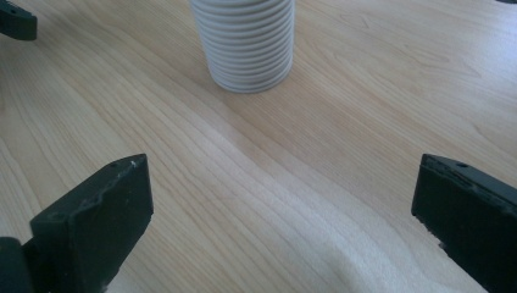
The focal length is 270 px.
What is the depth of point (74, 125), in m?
0.21
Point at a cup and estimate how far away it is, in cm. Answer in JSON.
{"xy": [244, 27], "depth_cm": 16.3}
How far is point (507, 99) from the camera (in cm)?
19.0
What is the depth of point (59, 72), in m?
0.25
